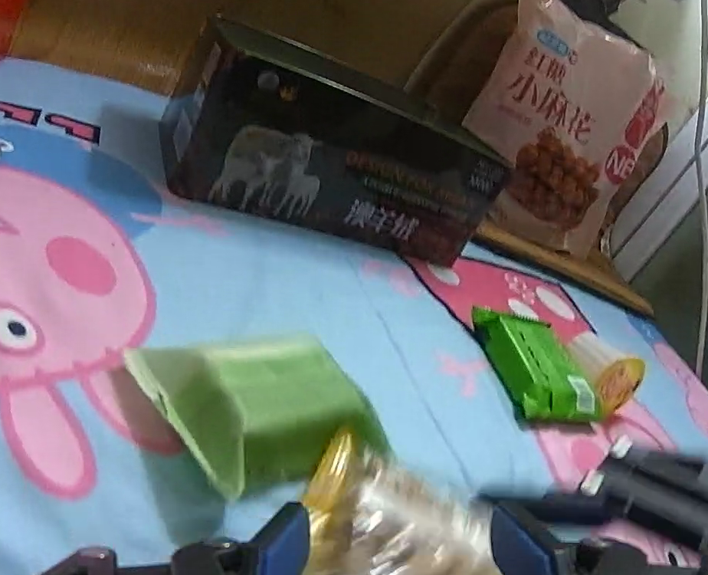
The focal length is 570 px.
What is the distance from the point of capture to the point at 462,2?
18.36 inches

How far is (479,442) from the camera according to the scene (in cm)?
24.0

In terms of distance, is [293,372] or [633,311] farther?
[633,311]

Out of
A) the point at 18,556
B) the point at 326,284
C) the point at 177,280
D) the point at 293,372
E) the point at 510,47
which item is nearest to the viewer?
the point at 18,556

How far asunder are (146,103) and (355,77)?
5.80 inches

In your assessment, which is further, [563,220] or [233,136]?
[563,220]

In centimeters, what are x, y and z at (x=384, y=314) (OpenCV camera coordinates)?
(1.5, 1.4, 28.9)

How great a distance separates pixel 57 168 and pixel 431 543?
238 millimetres

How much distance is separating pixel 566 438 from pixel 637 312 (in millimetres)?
365

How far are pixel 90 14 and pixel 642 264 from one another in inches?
27.57

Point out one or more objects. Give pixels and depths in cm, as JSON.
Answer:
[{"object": "green carton", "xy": [250, 408], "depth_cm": 16.0}, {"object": "dark box", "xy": [332, 154], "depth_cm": 30.1}, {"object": "blue cartoon bedsheet", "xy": [279, 271], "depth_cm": 27.2}]

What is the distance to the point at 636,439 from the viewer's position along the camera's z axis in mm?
324

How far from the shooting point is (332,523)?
0.136 m

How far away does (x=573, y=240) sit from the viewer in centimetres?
56.5

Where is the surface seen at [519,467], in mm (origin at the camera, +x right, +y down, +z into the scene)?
(74, 80, 239)

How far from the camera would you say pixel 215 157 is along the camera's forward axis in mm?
278

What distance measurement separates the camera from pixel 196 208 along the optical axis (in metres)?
0.282

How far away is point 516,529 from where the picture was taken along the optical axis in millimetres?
106
